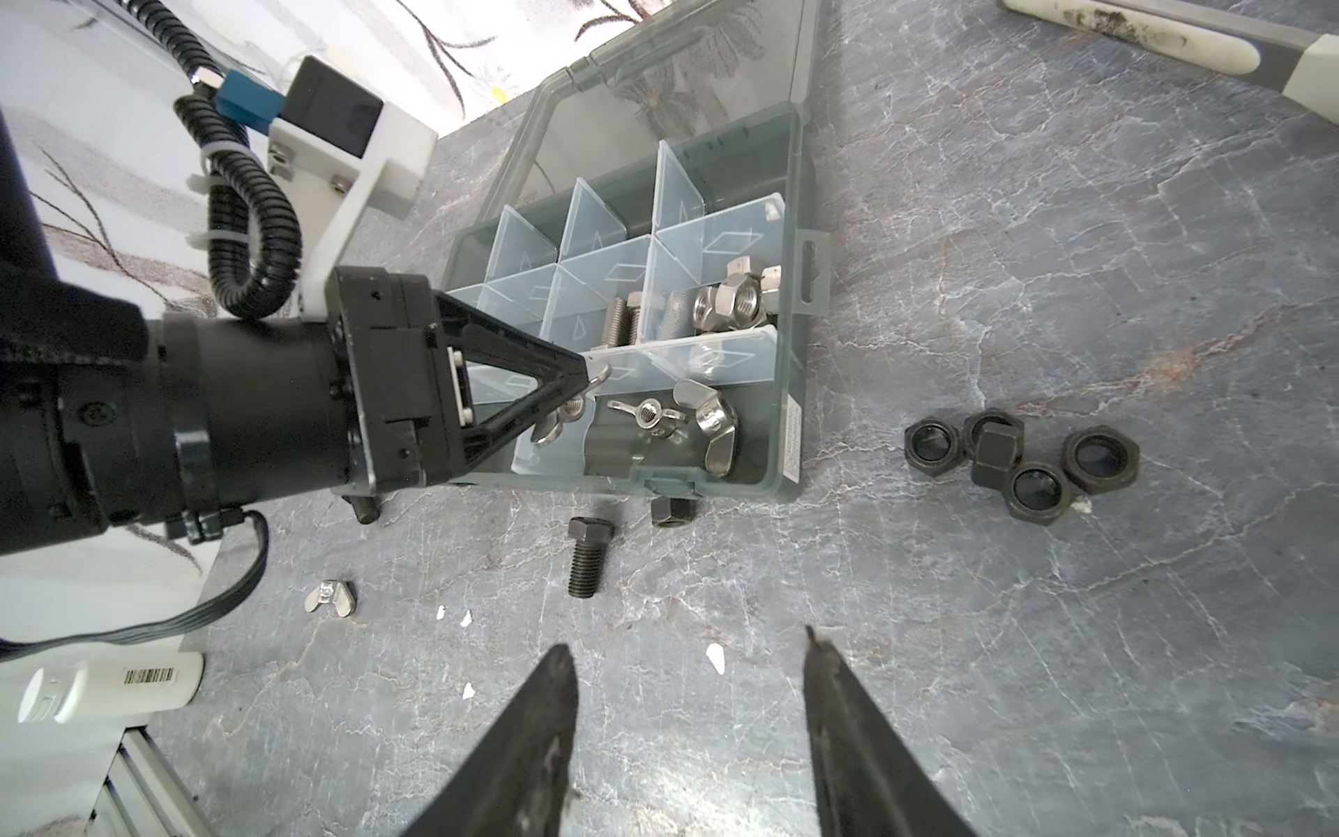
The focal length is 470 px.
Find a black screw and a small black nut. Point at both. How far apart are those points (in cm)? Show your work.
Black screw: at (593, 530), depth ≈ 26.4 cm
Small black nut: at (1039, 492), depth ≈ 17.9 cm
Offset across the image ≈ 18.8 cm
Depth offset = 26.4 - 17.9 = 8.5 cm
Total distance = √(offset across the image² + depth offset²) = √(18.8² + 8.5²) = 20.6 cm
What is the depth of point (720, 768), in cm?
21.2
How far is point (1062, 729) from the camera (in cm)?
16.1
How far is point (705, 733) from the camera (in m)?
0.219
